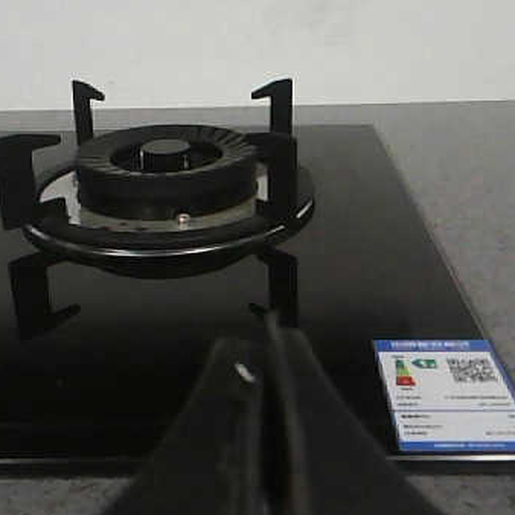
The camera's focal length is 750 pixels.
Compared with the jaws, is the blue label @ [453, 398] on the left or the right?
Right.

how far forward along the approach axis is the blue label @ [453, 398] relative to the finger tips
Give it in centimeters.
12.3 cm.

Which vertical way does the arm shift, in its camera's picture, to aim straight at the blue label @ [453, 398]?
Down.

